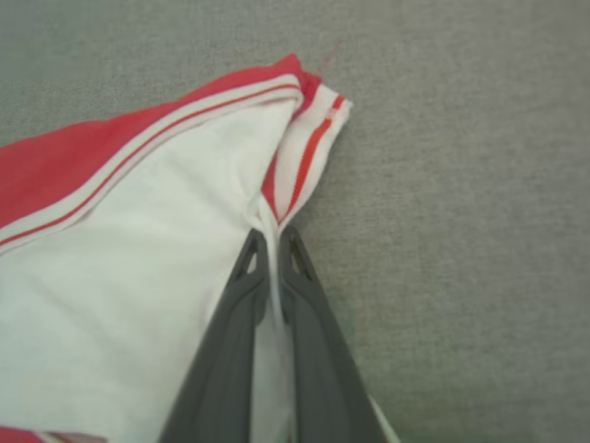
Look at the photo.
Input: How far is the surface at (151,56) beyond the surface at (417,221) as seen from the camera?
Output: around 4.0 cm
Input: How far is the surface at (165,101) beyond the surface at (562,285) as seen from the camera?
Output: around 3.7 cm
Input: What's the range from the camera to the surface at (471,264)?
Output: around 11.5 cm
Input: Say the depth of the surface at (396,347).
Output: around 11.0 cm
